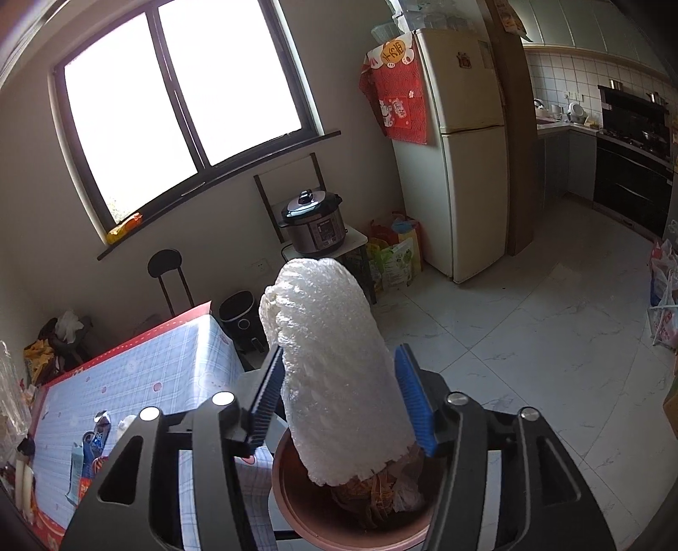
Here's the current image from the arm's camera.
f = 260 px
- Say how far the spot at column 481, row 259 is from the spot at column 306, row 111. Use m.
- A straight line from the spot at column 481, row 259 to the spot at column 306, row 111 would be 1.380 m long.
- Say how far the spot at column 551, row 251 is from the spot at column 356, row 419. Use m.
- A straight line from the spot at column 551, row 251 to the spot at column 356, row 419 would be 1.973 m long.
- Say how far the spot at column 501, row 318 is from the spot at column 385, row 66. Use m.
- A straight line from the spot at column 501, row 318 to the spot at column 385, row 66 would be 1.419 m long.
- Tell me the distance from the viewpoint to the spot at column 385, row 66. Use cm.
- The spot at column 385, row 66 is at a depth of 95.8 cm.
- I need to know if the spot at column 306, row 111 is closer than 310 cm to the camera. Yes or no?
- yes
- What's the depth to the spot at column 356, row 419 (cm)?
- The spot at column 356, row 419 is at a depth of 12.6 cm.
